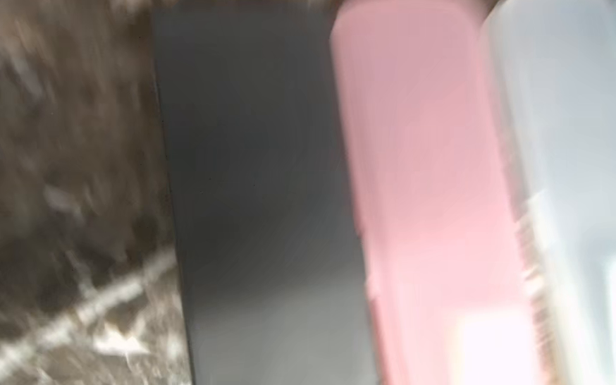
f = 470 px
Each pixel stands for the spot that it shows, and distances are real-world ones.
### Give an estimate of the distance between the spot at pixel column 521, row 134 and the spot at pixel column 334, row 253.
I'd say 11.5cm.

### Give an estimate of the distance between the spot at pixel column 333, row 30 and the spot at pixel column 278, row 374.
I'd say 13.4cm.

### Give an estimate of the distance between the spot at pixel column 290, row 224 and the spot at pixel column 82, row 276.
I'd say 8.2cm.

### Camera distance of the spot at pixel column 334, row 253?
I'd say 19.5cm.

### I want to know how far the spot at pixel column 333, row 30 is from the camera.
About 20.5cm from the camera.

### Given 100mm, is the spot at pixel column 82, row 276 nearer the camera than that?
no

